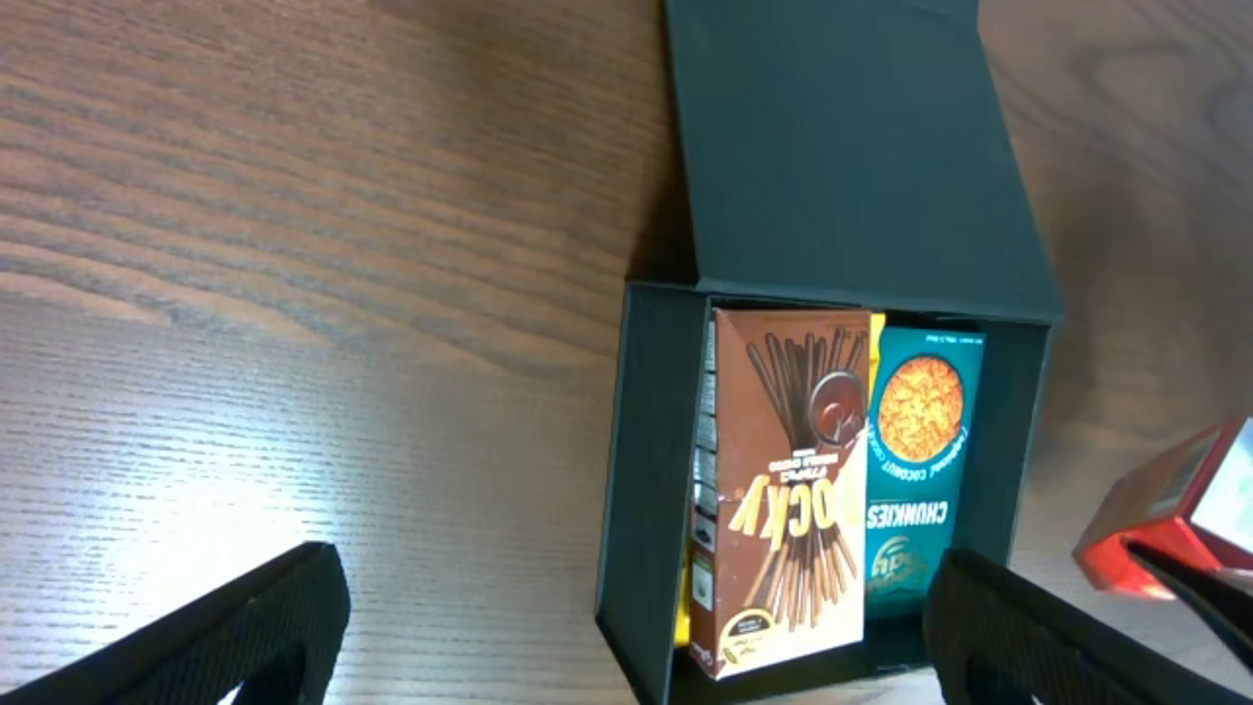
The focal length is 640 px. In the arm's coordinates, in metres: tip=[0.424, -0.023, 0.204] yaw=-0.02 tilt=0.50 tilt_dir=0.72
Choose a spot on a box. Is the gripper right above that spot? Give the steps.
Box: pixel (864, 212)
Spot straight below the gripper: (455, 369)
Error right in the picture ≈ 0.168 m
Error up in the picture ≈ 0.072 m
Picture right, in the arm's axes = (cos(yaw), sin(yaw)) = (cos(-0.02), sin(-0.02)) = (1.000, -0.020)
Picture up, in the arm's axes = (-sin(yaw), cos(yaw)) = (0.020, 1.000)
Move = error right · picture right + error up · picture up = 0.168 · (1.000, -0.020) + 0.072 · (0.020, 1.000) = (0.169, 0.069) m
Goal = tip + move = (0.424, -0.023) + (0.169, 0.069) = (0.593, 0.046) m
Distance to move = √(0.169² + 0.069²) = 0.183 m
Lined up (within 0.02 m)? 0.183 ≥ 0.02, so no
